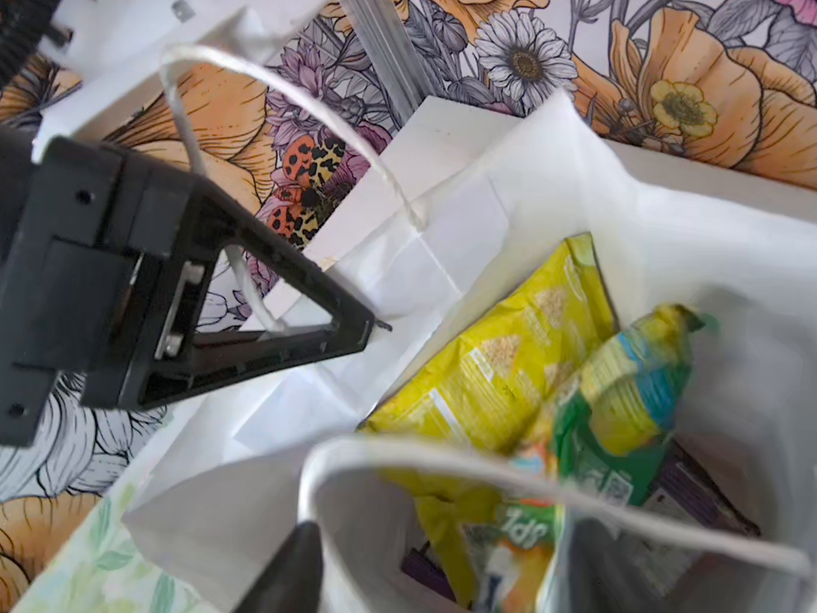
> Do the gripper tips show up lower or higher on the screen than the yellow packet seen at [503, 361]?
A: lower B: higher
A
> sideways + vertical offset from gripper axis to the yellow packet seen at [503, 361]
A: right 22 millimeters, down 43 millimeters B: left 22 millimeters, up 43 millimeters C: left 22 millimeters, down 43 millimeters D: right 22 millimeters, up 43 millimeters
A
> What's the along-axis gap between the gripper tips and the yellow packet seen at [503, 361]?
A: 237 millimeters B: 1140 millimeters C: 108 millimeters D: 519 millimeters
C
